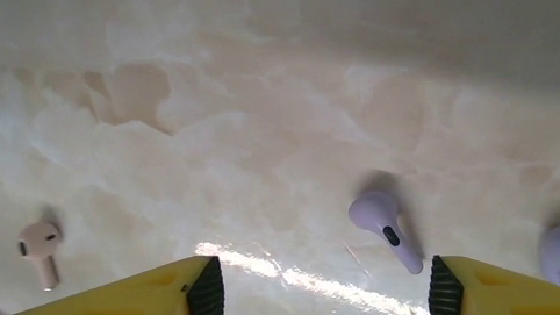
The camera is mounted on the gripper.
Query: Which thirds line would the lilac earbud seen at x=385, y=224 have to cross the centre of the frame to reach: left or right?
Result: left
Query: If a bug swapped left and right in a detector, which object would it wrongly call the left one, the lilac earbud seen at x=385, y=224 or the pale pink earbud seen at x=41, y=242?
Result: the lilac earbud
